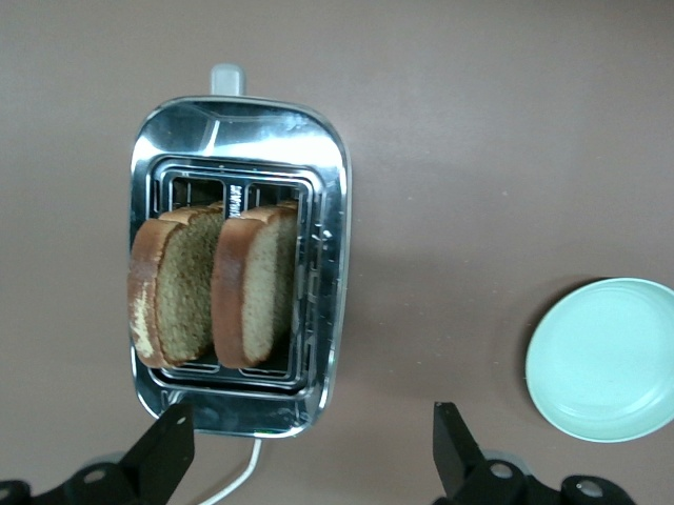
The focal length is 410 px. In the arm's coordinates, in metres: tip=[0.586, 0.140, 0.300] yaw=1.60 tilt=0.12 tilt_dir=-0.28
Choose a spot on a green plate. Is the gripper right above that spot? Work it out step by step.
Green plate: pixel (605, 357)
Going straight down, the gripper lands at: (332, 308)
Error right in the image: about 0.308 m
Error up in the image: about -0.123 m
Image right, in the arm's axes = (cos(yaw), sin(yaw)) = (cos(1.60), sin(1.60)) = (-0.029, 1.000)
Image up, in the arm's axes = (-sin(yaw), cos(yaw)) = (-1.000, -0.029)
Move = error right * image right + error up * image up = 0.308 * (-0.029, 1.000) + (-0.123) * (-1.000, -0.029) = (0.114, 0.312) m
New position = tip + move = (0.586, 0.140) + (0.114, 0.312) = (0.700, 0.452) m
Distance to move = sqrt(0.114^2 + 0.312^2) = 0.332 m
Lined up (within 0.02 m)? 0.332 >= 0.02, so no
